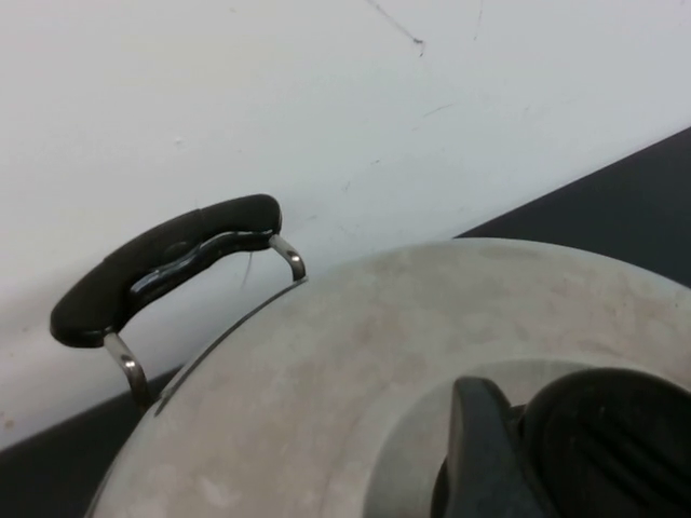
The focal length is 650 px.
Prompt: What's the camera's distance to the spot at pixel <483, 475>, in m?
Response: Approximately 0.080 m

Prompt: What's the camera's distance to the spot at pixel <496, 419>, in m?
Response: Approximately 0.095 m

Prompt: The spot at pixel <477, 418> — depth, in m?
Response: Approximately 0.095 m

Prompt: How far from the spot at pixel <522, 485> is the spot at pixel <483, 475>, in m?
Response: Approximately 0.005 m

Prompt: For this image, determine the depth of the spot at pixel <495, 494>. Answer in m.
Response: Approximately 0.076 m

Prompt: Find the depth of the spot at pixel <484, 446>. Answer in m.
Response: Approximately 0.087 m

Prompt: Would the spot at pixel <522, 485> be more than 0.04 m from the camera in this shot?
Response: Yes

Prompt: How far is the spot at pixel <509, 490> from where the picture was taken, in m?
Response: Approximately 0.077 m

